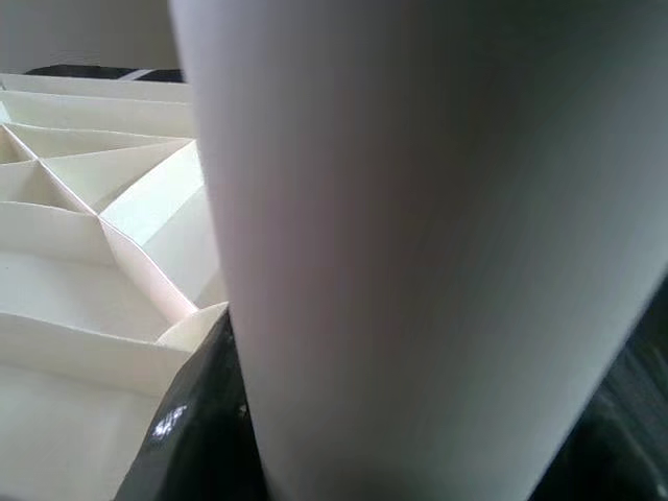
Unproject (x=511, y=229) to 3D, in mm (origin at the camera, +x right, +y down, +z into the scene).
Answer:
(20, -2, 48)

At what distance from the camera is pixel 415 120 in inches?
1.73

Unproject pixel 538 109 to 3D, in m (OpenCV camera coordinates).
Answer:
(0.021, -0.014, 0.043)

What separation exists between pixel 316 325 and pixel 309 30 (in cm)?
3.5

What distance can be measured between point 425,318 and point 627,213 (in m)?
0.026

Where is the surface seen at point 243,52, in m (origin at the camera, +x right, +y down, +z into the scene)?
(-0.010, -0.021, 0.046)

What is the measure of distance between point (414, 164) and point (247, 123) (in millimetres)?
20

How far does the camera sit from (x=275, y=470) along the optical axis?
63mm

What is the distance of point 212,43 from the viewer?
4.8 centimetres

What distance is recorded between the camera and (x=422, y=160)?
4.5cm

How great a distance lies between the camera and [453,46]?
0.041 metres

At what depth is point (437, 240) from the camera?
0.049 meters

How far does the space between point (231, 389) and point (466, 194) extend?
4.3 centimetres

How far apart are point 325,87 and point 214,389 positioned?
4.4cm

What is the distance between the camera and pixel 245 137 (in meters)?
0.051

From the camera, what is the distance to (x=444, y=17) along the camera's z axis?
40 mm

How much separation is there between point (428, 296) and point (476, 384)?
0.016 meters

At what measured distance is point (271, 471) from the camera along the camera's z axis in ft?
0.207
